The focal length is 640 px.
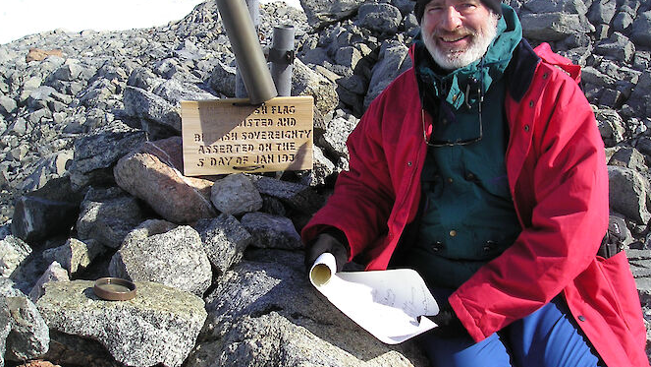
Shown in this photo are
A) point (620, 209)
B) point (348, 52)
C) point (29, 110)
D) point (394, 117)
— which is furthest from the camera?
point (29, 110)

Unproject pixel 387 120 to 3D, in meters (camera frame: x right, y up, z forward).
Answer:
(0.37, 0.37, 3.78)

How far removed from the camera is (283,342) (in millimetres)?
3156

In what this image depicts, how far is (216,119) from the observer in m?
4.37

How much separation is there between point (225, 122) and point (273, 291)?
4.41ft

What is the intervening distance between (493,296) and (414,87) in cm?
128

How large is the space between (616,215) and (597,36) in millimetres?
3014

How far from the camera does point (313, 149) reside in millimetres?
4863

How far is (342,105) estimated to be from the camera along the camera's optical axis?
23.5 ft

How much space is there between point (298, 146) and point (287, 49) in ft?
2.32

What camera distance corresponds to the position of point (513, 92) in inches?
129

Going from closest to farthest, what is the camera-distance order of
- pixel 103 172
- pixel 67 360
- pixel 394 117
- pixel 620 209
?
pixel 67 360
pixel 394 117
pixel 103 172
pixel 620 209

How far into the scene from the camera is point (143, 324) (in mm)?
3169

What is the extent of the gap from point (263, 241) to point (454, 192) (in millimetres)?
1358

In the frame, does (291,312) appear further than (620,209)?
No

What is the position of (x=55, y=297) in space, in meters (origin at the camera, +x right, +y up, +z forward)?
(-1.34, -0.57, 3.21)

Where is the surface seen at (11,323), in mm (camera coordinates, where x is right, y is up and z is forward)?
(-1373, -609, 2822)

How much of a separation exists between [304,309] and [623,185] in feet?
12.0

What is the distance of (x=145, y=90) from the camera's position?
217 inches

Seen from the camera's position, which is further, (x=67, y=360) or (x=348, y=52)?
(x=348, y=52)

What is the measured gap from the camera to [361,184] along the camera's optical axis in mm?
3912

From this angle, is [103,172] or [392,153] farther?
[103,172]

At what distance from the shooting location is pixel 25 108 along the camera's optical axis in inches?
424
